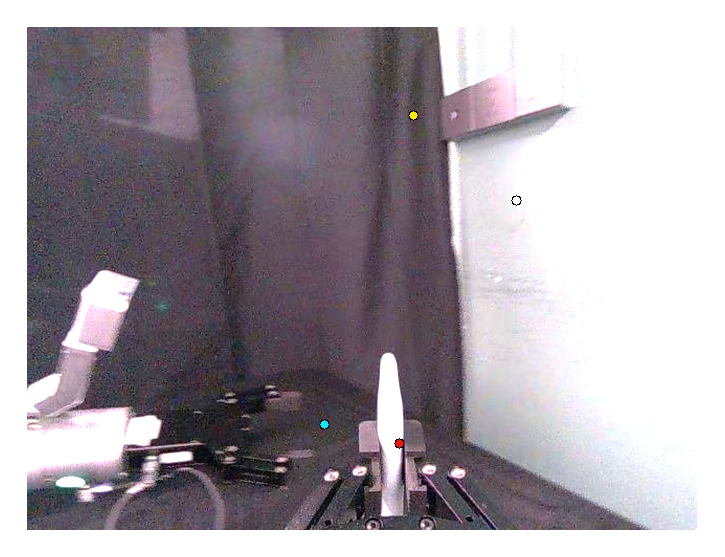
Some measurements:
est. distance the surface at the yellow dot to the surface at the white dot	10.2 inches
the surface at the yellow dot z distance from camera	32.0 inches
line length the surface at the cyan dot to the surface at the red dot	19.1 inches
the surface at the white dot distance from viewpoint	30.4 inches
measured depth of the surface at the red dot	5.5 inches
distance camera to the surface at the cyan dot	23.4 inches
